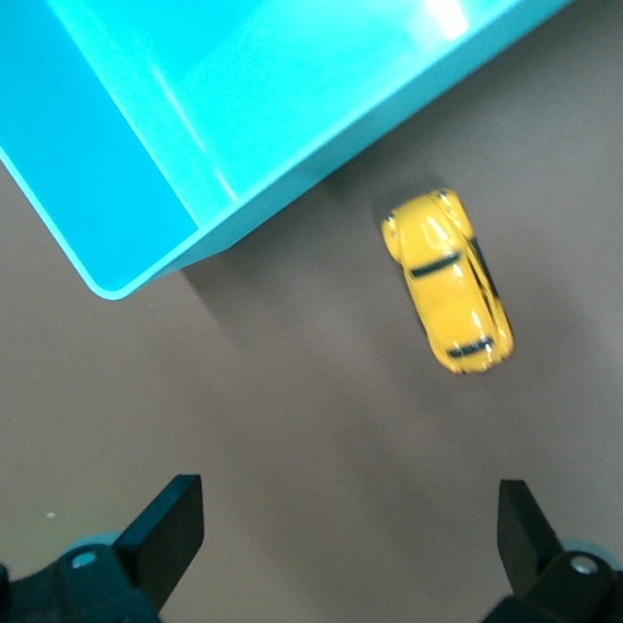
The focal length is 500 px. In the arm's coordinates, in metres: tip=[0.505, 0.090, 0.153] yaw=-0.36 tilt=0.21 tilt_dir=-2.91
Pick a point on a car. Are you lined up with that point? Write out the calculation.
Car: pixel (428, 236)
Where the gripper would land: (411, 364)
Error right in the image ≈ 0.013 m
Error up in the image ≈ 0.081 m
Image right, in the arm's axes = (cos(yaw), sin(yaw)) = (cos(-0.36), sin(-0.36)) = (0.936, -0.352)
Image up, in the arm's axes = (-sin(yaw), cos(yaw)) = (0.352, 0.936)
Move = error right × image right + error up × image up = 0.013 × (0.936, -0.352) + 0.081 × (0.352, 0.936) = (0.041, 0.071) m
Target = tip + move = (0.505, 0.090) + (0.041, 0.071) = (0.546, 0.161) m
Distance to move = √(0.041² + 0.071²) = 0.082 m
Lined up (within 0.02 m)? 0.082 ≥ 0.02, so no
